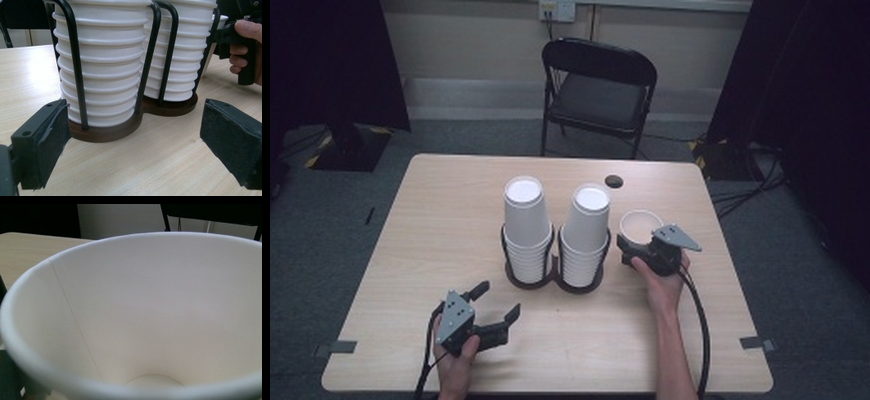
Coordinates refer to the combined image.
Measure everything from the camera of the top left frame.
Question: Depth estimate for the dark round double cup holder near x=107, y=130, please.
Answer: Around 7.2 inches.

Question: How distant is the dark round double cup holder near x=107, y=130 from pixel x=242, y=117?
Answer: Best guess: 5.1 inches.

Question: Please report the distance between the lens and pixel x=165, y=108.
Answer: 9.1 inches, roughly.

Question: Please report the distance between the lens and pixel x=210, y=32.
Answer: I'd estimate 9.0 inches.

